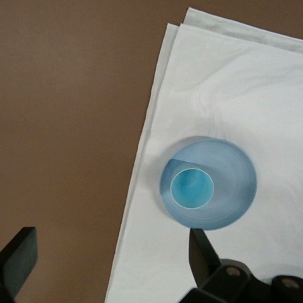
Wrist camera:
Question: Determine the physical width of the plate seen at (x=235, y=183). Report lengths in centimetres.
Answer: 20.1cm

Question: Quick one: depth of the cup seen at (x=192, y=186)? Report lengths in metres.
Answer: 0.545m

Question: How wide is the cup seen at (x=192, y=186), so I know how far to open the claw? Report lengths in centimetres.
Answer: 9.1cm

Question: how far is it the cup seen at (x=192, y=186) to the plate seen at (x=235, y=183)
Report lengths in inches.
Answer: 3.6in

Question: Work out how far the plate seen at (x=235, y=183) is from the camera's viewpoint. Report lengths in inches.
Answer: 21.3in

